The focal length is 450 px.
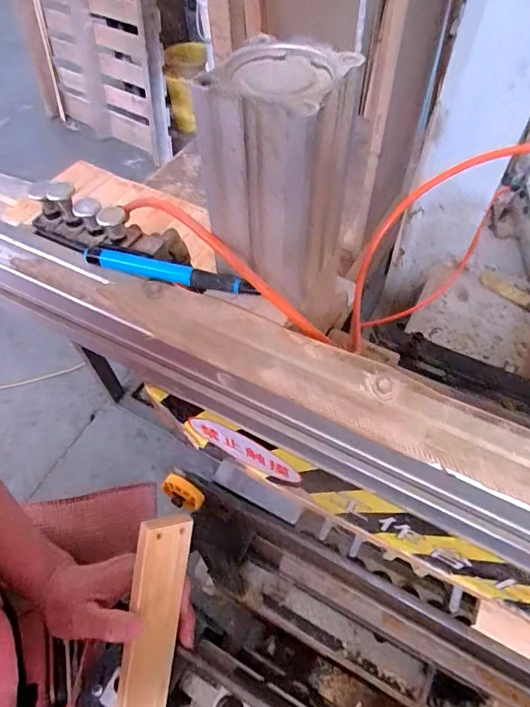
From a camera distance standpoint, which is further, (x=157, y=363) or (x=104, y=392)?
(x=104, y=392)

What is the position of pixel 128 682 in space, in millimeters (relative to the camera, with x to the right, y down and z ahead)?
(-109, 263, 357)

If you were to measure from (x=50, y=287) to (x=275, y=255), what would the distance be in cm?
16.0

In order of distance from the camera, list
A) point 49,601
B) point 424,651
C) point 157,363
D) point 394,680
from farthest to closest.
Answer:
1. point 394,680
2. point 424,651
3. point 49,601
4. point 157,363

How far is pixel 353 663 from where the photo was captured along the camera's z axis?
766 mm

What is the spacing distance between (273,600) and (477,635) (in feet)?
1.57

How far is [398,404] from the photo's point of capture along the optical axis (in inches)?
9.68

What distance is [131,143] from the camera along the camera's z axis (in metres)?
2.18

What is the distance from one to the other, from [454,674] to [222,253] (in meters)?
0.54

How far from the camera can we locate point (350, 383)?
0.25 metres

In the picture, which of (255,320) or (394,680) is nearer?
(255,320)

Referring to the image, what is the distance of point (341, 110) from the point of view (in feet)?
0.76

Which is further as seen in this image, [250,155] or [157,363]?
[157,363]

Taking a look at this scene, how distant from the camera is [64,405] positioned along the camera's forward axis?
4.941 feet

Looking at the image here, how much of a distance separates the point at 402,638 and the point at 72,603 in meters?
0.38

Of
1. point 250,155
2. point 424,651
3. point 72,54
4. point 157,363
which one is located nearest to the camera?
point 250,155

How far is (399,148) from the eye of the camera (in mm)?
993

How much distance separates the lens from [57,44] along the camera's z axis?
75.53 inches

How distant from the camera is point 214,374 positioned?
28.9 centimetres

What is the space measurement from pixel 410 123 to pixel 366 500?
0.89 meters

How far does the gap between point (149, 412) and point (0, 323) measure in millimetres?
652

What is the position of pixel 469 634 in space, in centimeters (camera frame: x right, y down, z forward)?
(17.8, 24.6, 39.3)

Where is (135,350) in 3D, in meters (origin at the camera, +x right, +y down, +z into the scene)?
(-0.093, -0.002, 0.324)
